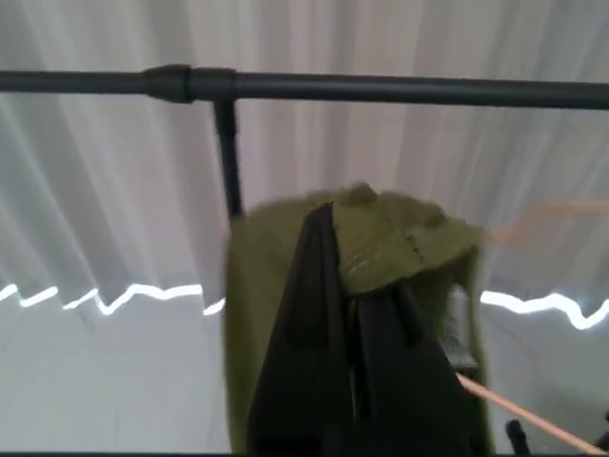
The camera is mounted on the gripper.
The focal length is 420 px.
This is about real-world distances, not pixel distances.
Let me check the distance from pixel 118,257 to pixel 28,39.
0.748 m
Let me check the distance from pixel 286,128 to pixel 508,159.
0.613 m
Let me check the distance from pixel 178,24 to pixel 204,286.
0.849 m
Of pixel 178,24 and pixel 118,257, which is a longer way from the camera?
Pixel 118,257
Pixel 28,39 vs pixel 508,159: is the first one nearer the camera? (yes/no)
Yes
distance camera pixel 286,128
1.122 m
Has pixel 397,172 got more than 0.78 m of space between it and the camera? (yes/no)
Yes
